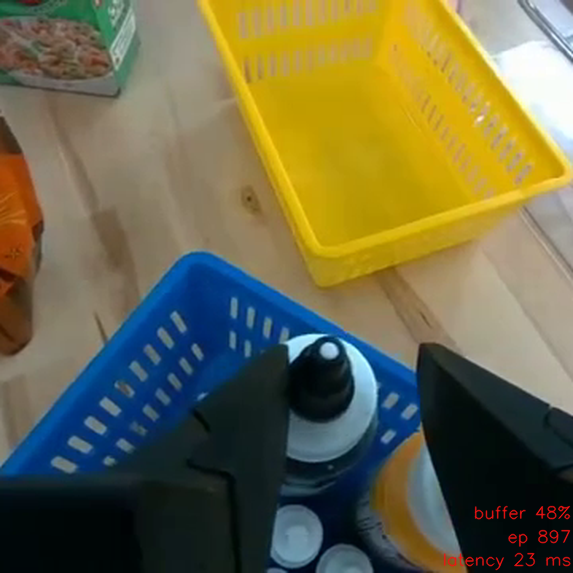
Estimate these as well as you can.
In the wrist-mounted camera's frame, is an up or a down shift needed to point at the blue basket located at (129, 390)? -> Down
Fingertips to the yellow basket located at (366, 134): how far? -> 195 millimeters
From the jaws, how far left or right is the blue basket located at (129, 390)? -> Left by 72 millimeters
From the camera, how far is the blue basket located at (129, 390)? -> 171 millimeters
